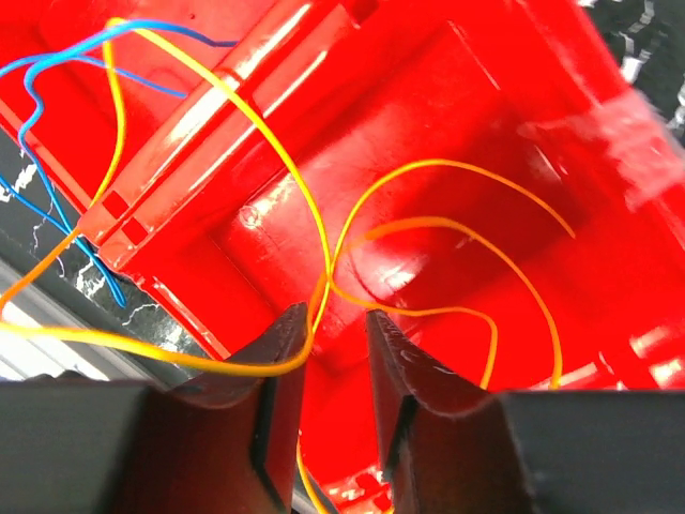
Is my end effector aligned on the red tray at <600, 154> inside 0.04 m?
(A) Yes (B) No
B
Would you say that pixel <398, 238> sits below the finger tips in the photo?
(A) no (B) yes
A
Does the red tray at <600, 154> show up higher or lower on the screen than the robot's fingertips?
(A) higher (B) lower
A
